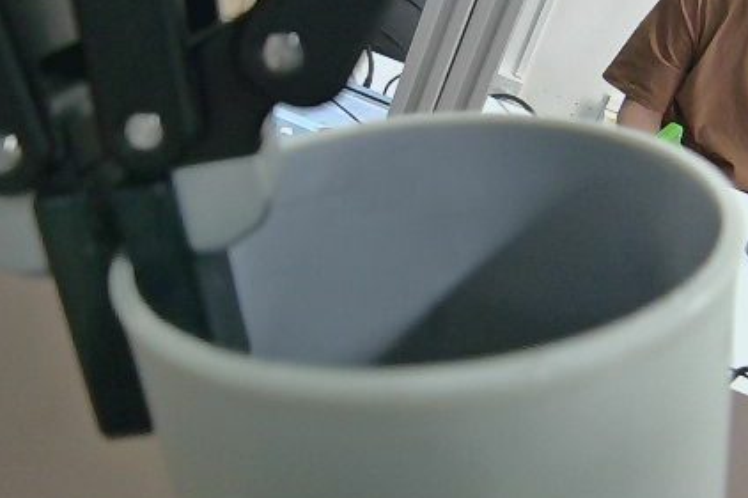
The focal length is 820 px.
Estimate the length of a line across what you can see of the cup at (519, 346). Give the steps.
Actual size ≈ 7.4 cm
Endpoints: (132, 346), (729, 346)
Size in the image = 729 − 132 = 597 px
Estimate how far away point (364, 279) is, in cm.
15.3
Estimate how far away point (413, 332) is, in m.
0.158
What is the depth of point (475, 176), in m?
0.151
